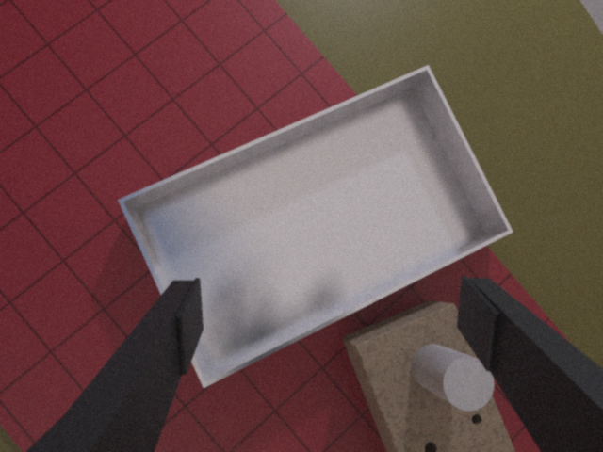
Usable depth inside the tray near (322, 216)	2.4 cm
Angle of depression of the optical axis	81°
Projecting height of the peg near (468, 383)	3.8 cm
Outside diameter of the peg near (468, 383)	2.1 cm
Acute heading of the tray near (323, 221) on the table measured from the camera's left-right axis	26°
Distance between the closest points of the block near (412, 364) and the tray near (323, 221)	1.3 cm
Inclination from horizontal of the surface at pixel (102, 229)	0°
